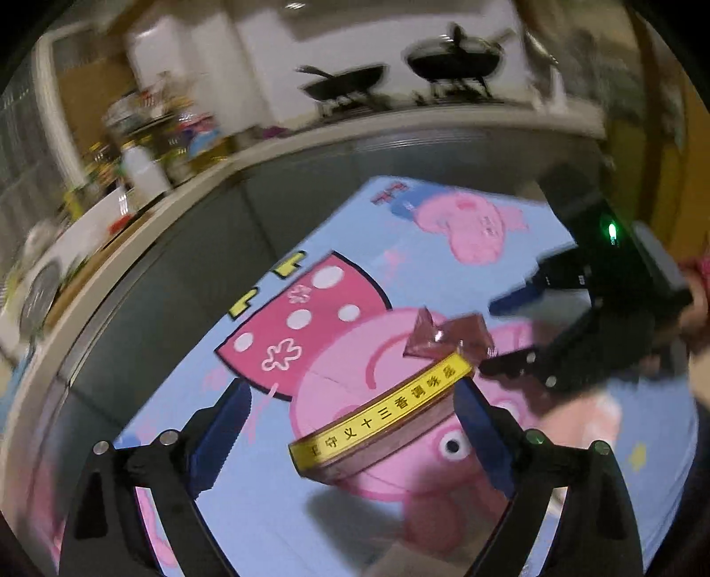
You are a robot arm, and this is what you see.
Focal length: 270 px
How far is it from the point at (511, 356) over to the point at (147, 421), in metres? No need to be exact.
approx 0.40 metres

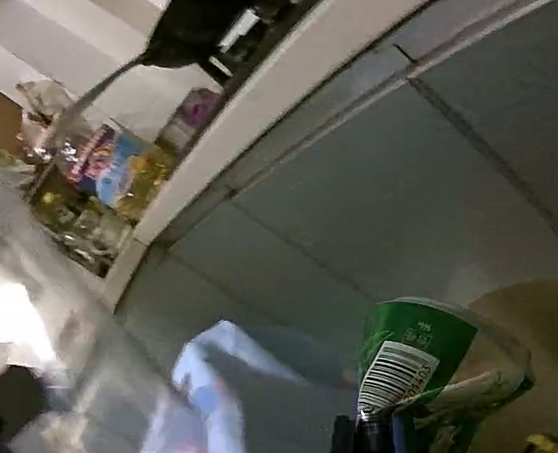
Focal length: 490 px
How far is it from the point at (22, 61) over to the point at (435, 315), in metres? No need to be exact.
approx 1.43 metres

